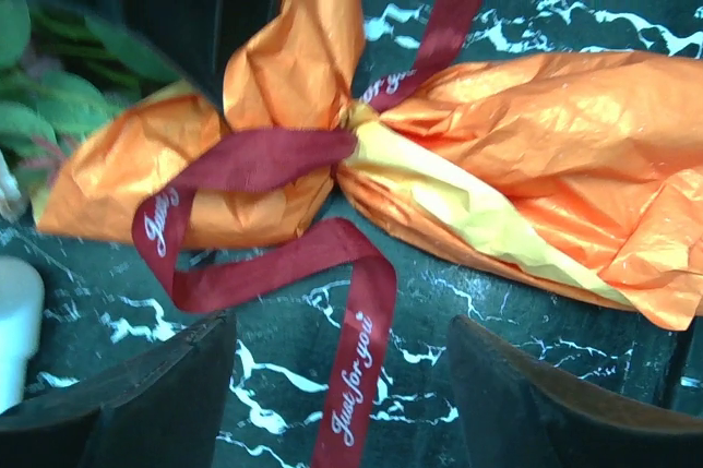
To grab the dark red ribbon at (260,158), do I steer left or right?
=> left
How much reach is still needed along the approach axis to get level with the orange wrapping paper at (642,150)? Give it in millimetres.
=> 78 mm
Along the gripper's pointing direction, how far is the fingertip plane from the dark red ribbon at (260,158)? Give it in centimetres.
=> 7.1 cm
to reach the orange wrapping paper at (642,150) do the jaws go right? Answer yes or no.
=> yes
